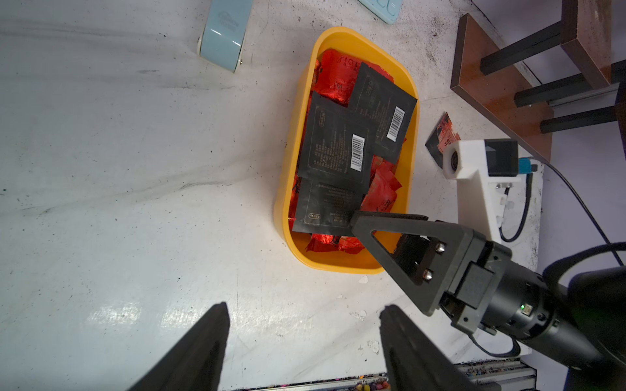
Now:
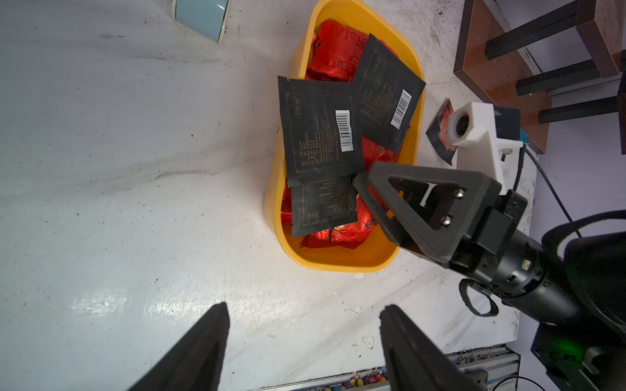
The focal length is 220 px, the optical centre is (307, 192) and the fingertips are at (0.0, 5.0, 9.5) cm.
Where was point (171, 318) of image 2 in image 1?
[190, 314]
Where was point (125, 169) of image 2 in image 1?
[155, 181]
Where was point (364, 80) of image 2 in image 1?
[359, 101]
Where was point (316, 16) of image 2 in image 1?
[319, 46]
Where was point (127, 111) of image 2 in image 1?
[158, 132]
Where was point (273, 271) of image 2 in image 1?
[281, 273]
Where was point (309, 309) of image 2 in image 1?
[315, 311]
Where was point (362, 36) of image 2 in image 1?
[358, 63]
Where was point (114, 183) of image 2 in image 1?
[146, 193]
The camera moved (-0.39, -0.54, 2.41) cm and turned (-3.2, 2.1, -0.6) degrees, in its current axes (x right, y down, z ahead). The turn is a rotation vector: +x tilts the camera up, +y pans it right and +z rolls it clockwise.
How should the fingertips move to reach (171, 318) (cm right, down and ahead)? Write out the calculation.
In image 1: (190, 314)
Lens distortion: small
Without the rotation = (190, 314) rotated by (3.2, -2.1, 0.6) degrees = (182, 299)
Disparity in y = 299 - 318 = -19 px
Pixels from centre = 299 - 192 = 107 px
Depth = (focal length × move down - pixels from centre × move ahead) / disparity = (220 × (-0.54) - 107 × 2.41) / (-19) = (-118.8 - 257.87) / (-19) = -376.67 / (-19) = 19.8 cm
Right of the camera ≈ -12.3 cm
Down from the camera ≈ 10.6 cm
From the fingertips = (right, down, depth) - fingertips = (-12.3, 10.6, 19.8) - (0.0, 5.0, 9.5) = (-12.3, 5.6, 10.3) cm
Between the fingers? no
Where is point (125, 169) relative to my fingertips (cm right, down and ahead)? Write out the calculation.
In image 1: (155, 181)
Lens distortion: small
Without the rotation = (155, 181) rotated by (3.2, -2.1, 0.6) degrees = (142, 166)
Disparity in x = 142 - 125 = 17 px
Pixels from centre = 142 - 307 = -165 px
Depth = (focal length × move right - pixels from centre × move ahead) / disparity = (220 × (-0.39) - (-165) × 2.41) / 17 = (-85.8 - (-397.65)) / 17 = 311.85 / 17 = 18.3 cm
Right of the camera = (x - centre x) × depth / focal length = (125 - 307) × 18.3 / 220 = -15.1 cm
Down from the camera = (y - centre y) × depth / focal length = (169 - 192) × 18.3 / 220 = -1.9 cm
From the fingertips = (right, down, depth) - fingertips = (-15.1, -1.9, 18.3) - (0.0, 5.0, 9.5) = (-15.1, -6.9, 8.8) cm
Between the fingers? no
